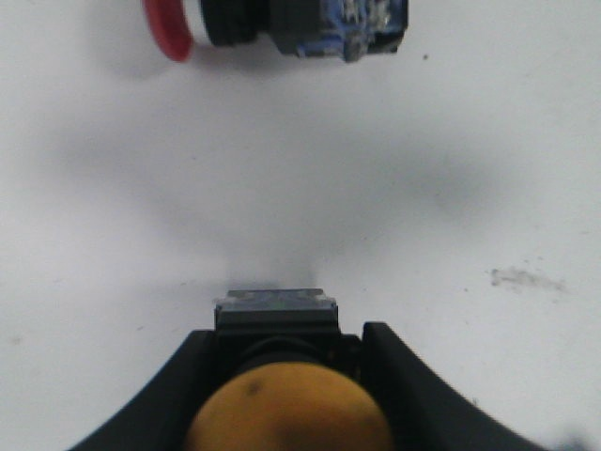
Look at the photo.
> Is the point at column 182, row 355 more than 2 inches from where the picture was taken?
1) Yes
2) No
1)
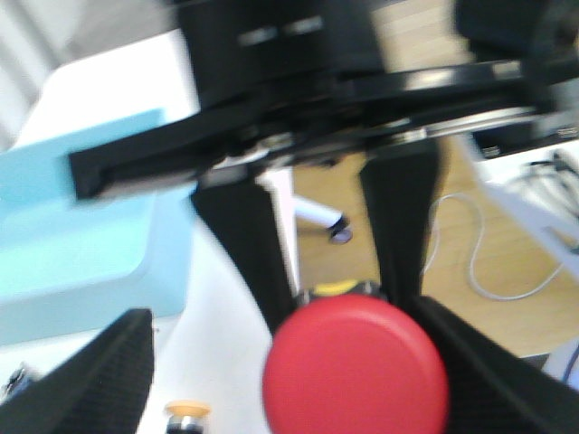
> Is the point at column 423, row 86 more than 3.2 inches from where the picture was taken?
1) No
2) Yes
2)
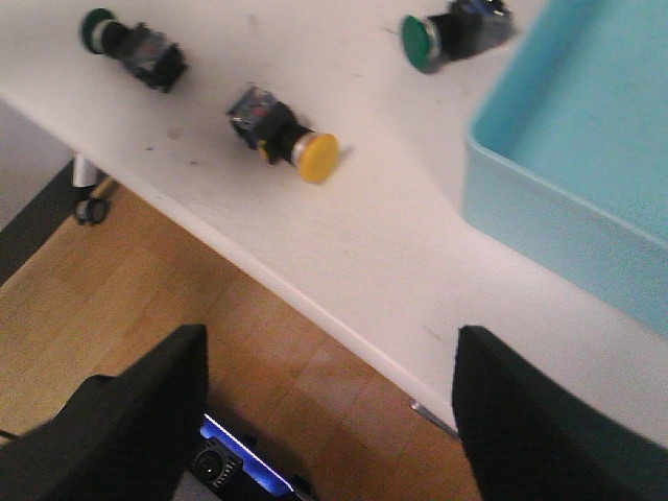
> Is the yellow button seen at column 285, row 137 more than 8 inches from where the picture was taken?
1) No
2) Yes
2)
